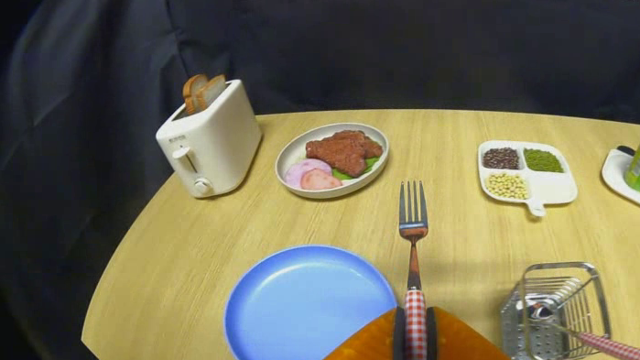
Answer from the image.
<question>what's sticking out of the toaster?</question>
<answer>Slices of bread are sticking out of the top of the toaster.</answer>
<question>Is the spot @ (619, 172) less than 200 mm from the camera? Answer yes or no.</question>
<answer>No</answer>
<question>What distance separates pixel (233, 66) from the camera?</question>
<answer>844 mm</answer>
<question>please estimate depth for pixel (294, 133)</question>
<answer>665 mm</answer>
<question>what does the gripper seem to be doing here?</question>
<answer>Handling a fork, maybe setting the table</answer>
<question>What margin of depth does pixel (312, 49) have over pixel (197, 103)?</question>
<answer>213 mm</answer>
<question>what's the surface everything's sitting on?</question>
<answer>It's a light wood-grain table with a curved edge.</answer>
